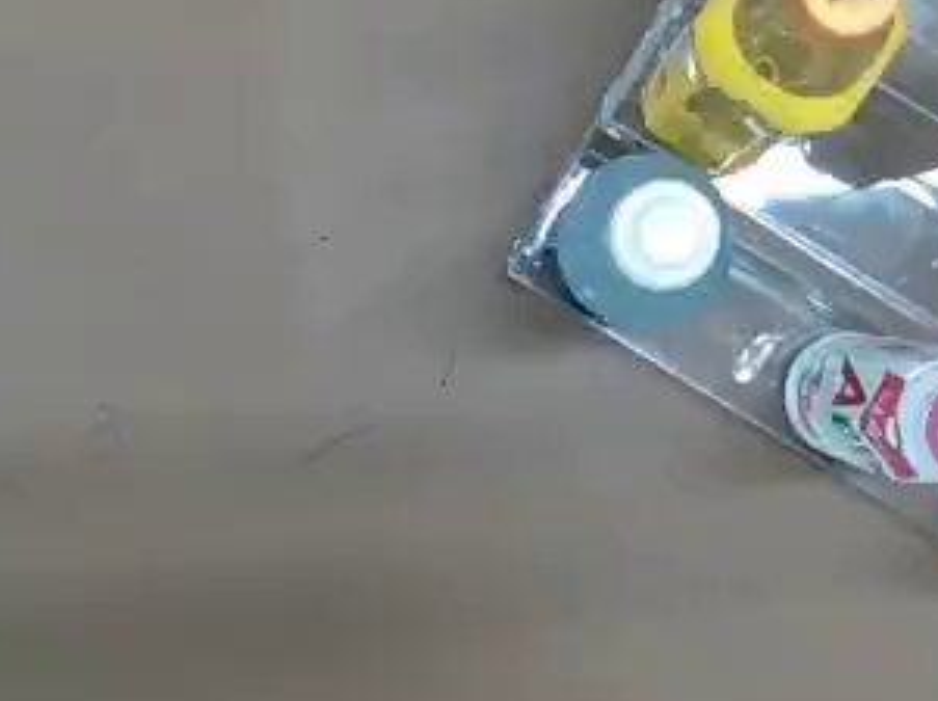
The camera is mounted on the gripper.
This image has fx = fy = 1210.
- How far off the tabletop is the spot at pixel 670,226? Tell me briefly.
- Its height is 0.22 m.
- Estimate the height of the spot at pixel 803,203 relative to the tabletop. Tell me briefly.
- It's 0.03 m up.
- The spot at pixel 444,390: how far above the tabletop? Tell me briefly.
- Its height is 0.00 m.
